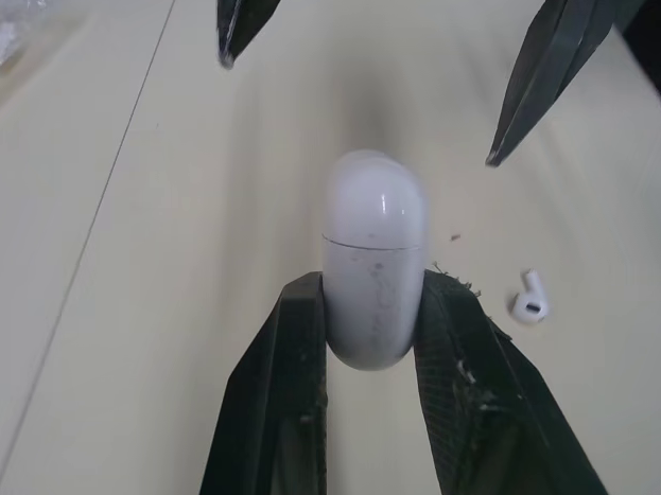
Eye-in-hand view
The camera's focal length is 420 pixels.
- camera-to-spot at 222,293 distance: 9.2 inches
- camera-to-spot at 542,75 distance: 3.8 inches
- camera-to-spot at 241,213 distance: 10.4 inches
